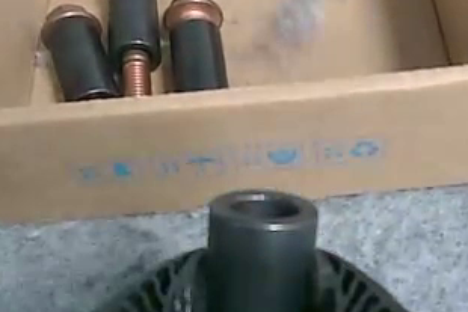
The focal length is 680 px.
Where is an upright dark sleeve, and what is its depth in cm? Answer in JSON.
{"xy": [258, 282], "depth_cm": 11.8}
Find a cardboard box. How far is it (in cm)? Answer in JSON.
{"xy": [216, 154], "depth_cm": 18.3}
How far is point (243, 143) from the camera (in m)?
0.180
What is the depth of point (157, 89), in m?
0.235
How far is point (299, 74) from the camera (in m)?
0.235
